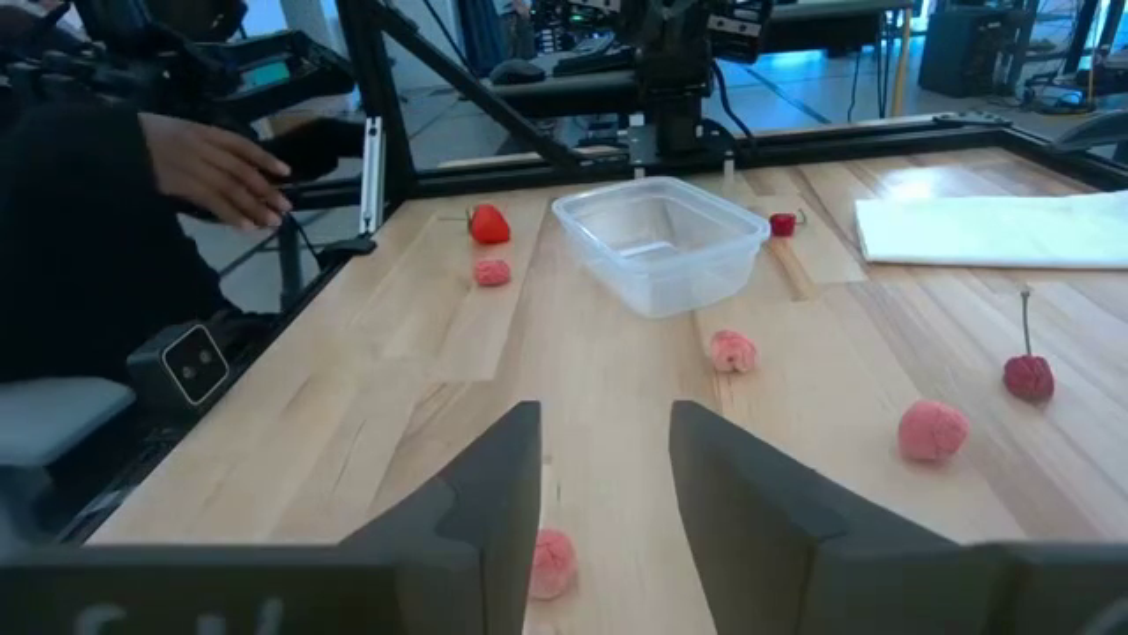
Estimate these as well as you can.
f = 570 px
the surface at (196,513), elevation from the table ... 0.0 inches
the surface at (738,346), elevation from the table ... 0.7 inches
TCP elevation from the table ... 5.7 inches
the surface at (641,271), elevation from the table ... 1.8 inches
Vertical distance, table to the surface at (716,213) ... 1.8 inches
